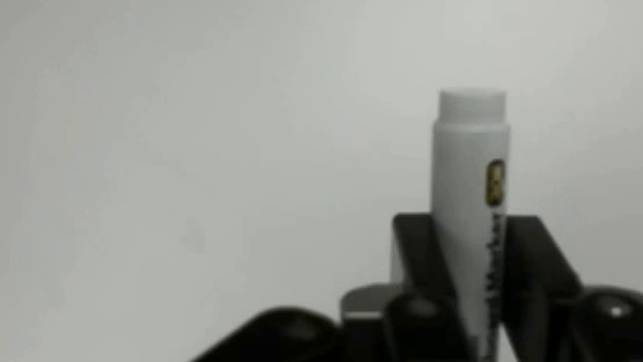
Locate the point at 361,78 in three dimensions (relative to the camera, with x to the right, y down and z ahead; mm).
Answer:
(17, -43, 355)

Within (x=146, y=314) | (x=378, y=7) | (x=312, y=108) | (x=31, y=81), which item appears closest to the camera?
(x=146, y=314)

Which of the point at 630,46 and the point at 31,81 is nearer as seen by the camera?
the point at 31,81

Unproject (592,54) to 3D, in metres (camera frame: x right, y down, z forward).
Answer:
(0.124, -0.058, 0.387)

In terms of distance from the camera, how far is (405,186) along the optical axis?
34.0 centimetres

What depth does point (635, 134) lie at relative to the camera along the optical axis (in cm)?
37.5

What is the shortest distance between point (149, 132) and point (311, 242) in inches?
2.96

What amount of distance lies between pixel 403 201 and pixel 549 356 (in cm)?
20.1

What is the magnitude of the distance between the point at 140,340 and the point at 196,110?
0.093m

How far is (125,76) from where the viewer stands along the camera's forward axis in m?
0.332

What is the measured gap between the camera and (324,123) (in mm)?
343

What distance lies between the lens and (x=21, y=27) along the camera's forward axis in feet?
1.085

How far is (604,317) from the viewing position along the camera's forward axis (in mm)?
125

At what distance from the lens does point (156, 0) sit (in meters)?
0.348

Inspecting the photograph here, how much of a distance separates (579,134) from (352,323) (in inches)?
10.29

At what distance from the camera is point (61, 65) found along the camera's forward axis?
1.077 ft

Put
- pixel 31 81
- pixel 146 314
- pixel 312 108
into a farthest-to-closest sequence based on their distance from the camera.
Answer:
pixel 312 108
pixel 31 81
pixel 146 314

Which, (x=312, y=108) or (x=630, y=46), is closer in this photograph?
(x=312, y=108)

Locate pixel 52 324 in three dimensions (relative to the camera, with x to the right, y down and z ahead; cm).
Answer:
(-9.2, 4.9, 29.1)

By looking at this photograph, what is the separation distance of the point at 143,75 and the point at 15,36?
5.1cm

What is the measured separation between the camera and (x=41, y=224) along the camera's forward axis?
0.995 feet

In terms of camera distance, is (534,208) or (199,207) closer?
(199,207)

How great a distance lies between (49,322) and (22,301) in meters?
0.012
